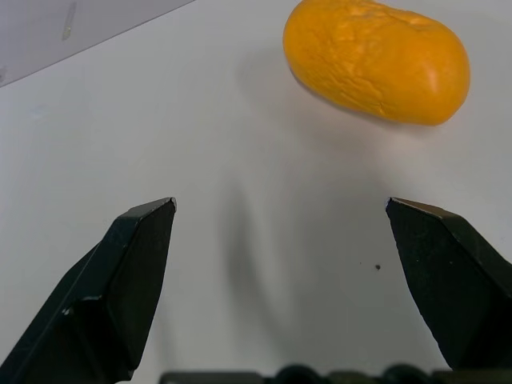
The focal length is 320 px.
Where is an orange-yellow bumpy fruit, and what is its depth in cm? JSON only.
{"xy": [378, 59], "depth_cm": 14.2}
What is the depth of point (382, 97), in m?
0.146
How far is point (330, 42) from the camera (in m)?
0.154
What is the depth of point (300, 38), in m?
0.166
